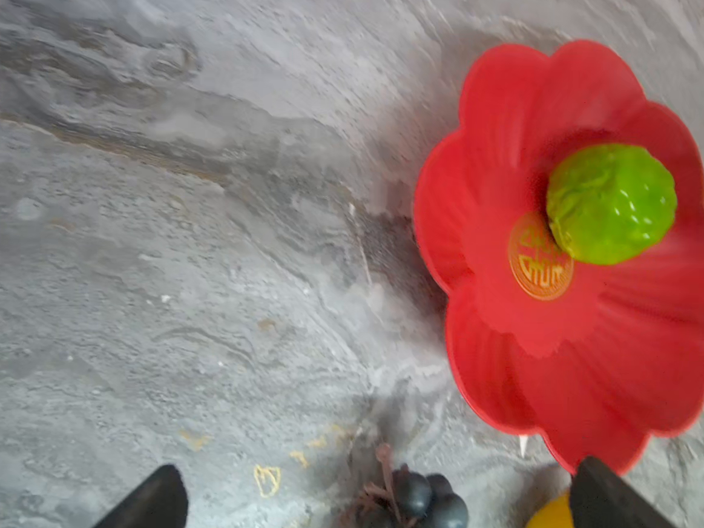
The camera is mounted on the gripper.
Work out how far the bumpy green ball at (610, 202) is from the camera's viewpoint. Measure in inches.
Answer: 9.4in.
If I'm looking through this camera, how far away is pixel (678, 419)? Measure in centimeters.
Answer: 25.4cm.
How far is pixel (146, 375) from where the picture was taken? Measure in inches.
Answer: 8.2in.
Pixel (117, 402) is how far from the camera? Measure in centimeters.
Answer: 20.3cm.
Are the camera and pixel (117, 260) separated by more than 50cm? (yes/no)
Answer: No.
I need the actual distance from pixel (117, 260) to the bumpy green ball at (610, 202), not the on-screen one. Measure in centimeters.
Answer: 27.8cm.
